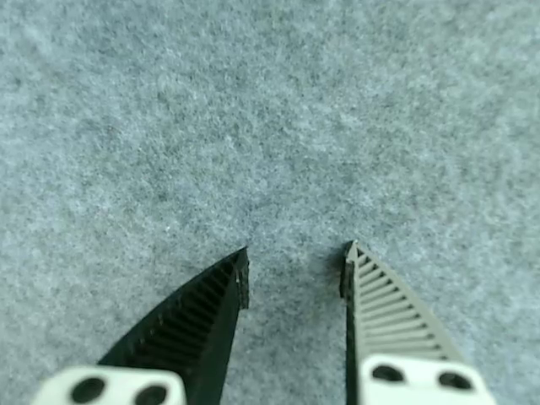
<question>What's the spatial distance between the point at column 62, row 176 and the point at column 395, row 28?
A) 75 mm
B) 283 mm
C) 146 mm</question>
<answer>C)</answer>
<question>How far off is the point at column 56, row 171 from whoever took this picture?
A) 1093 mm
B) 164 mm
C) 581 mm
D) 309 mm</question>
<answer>B)</answer>
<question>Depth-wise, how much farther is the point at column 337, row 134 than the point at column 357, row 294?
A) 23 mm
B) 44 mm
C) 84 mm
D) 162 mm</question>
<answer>B)</answer>
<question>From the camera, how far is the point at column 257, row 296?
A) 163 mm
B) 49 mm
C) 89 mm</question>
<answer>A)</answer>
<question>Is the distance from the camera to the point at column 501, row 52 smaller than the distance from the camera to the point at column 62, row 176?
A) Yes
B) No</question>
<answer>A)</answer>
